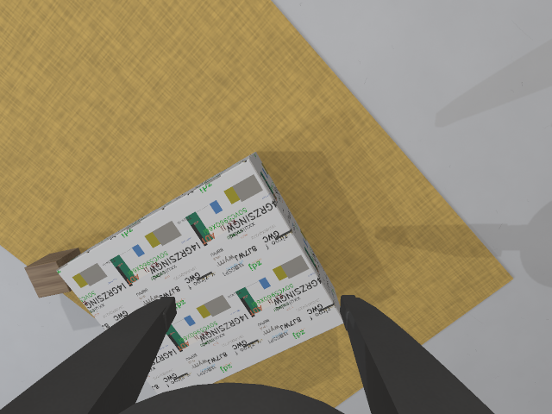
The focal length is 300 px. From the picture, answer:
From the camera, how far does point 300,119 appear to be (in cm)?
25.4

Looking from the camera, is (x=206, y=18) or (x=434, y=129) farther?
(x=434, y=129)

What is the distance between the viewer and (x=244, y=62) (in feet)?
0.80

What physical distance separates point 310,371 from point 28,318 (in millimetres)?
297

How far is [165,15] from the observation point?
235 millimetres

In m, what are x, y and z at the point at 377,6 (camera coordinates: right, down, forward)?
(0.077, -0.153, 0.233)

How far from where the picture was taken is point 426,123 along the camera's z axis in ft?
0.84

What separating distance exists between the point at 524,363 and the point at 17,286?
524mm

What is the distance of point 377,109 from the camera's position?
0.828 ft

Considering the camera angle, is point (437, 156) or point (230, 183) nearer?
point (230, 183)

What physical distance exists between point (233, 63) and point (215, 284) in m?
0.17

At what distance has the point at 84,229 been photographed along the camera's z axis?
0.28 metres

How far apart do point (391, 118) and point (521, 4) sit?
0.12 metres

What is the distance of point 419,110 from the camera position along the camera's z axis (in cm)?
25.2

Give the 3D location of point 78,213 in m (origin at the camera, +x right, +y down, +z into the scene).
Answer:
(-0.181, 0.006, 0.280)

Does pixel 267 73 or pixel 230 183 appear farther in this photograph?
pixel 267 73

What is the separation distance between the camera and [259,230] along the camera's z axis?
0.727ft
